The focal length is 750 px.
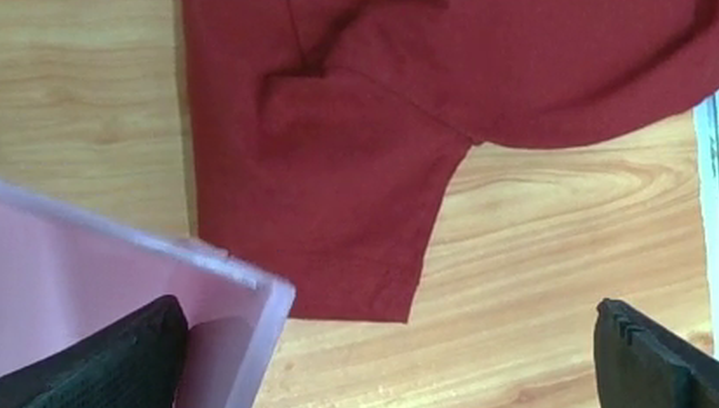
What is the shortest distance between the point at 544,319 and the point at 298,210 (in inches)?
6.48

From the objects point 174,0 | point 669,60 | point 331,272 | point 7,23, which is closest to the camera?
point 7,23

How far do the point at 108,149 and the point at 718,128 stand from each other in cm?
38.2

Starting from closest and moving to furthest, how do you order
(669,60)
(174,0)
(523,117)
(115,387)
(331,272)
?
(115,387)
(174,0)
(331,272)
(523,117)
(669,60)

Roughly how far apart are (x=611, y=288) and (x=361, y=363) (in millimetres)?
161

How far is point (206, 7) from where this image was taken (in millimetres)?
333

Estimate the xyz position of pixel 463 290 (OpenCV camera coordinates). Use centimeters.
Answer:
(5.7, 4.6, 40.0)

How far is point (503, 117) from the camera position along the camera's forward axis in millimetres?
389

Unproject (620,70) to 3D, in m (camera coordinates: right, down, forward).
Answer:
(0.150, -0.076, 0.420)

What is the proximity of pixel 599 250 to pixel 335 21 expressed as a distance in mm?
202

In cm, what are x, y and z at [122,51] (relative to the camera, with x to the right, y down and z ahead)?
(-10.1, -6.6, 33.5)

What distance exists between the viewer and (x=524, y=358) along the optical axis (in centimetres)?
41.6

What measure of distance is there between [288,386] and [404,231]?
0.312ft

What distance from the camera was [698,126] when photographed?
0.46 m

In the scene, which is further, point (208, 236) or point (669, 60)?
point (669, 60)

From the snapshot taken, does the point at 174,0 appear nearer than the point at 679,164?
Yes

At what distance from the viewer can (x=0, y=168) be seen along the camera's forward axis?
0.32m

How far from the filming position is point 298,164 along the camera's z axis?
0.34 m

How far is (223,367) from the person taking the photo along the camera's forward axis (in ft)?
0.43

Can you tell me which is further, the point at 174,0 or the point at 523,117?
the point at 523,117

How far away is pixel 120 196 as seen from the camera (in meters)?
0.34

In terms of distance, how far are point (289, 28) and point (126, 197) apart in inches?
4.17

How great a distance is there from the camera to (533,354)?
41.7 cm
